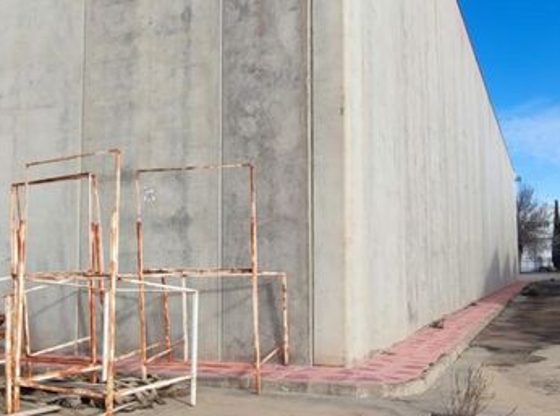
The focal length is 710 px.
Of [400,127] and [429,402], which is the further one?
[400,127]

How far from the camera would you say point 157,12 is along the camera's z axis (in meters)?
9.94

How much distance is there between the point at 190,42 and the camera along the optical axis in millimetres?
9680

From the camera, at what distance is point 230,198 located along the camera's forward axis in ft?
30.5

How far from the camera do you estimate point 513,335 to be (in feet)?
48.8

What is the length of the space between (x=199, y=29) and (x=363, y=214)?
3393 millimetres

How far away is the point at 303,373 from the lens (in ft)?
26.9

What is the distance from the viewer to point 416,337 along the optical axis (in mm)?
12434

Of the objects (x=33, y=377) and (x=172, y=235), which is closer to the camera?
(x=33, y=377)

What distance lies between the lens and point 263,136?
29.9 ft

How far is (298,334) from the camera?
8801mm

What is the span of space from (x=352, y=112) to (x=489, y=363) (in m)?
4.43

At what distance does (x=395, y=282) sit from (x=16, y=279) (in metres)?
6.18

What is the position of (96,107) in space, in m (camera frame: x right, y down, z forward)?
(-2.71, -1.49, 10.32)

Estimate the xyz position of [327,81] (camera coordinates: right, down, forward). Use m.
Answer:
(0.60, -1.59, 8.77)

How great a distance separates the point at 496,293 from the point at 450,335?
2140cm

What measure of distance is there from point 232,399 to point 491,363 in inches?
183

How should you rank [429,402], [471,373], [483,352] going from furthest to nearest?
[483,352] → [471,373] → [429,402]

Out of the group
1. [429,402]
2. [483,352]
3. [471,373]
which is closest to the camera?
[429,402]

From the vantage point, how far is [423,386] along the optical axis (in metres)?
8.07

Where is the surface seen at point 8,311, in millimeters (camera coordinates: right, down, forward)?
(-2608, 987, 6825)

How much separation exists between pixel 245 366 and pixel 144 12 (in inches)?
204

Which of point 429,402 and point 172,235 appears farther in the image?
point 172,235
